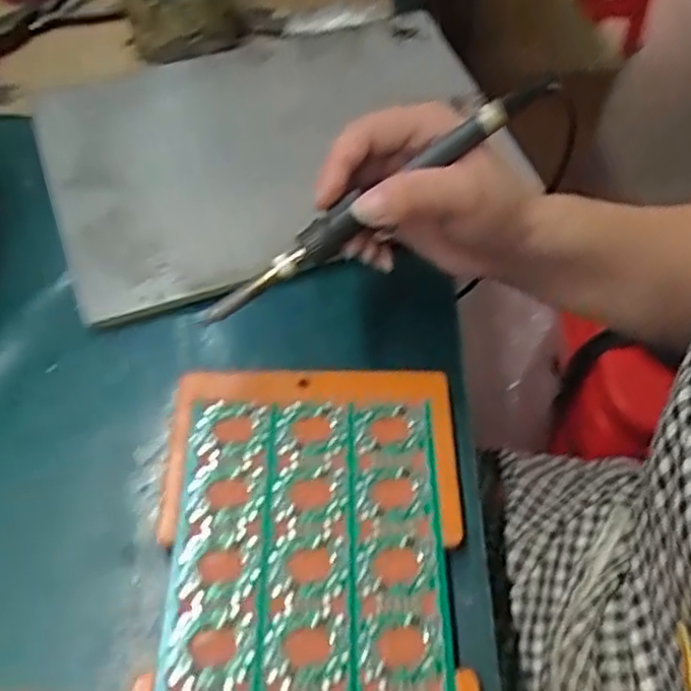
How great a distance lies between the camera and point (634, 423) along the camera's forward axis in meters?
0.739

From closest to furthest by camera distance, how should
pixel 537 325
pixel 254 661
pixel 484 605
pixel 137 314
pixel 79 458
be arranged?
pixel 254 661 → pixel 484 605 → pixel 79 458 → pixel 137 314 → pixel 537 325

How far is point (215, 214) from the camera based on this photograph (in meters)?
0.450

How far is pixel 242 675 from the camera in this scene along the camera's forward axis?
283 millimetres

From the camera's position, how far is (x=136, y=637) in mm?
307

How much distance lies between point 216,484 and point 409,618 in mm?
107

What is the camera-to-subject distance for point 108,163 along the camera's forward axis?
0.439 metres

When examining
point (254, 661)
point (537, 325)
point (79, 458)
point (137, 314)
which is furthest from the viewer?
point (537, 325)

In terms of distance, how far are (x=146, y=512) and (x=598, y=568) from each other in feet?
0.836

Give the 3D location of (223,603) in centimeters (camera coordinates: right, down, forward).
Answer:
(-5.3, 11.1, 29.9)

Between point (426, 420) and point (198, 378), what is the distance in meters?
0.119

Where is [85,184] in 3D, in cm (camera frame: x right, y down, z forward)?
(-16.1, -10.0, 43.2)

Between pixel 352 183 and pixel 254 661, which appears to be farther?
pixel 352 183

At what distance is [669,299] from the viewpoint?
1.366 feet

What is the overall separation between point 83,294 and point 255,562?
195mm

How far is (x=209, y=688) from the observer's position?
0.918 feet

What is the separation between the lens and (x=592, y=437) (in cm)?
76.9

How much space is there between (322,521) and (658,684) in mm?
156

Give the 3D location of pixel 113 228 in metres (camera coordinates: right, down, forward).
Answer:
(-0.143, -0.072, 0.428)

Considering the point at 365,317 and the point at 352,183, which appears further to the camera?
the point at 365,317

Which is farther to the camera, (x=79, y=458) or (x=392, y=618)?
(x=79, y=458)

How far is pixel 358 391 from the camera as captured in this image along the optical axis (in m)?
0.365

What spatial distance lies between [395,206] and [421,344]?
0.380ft
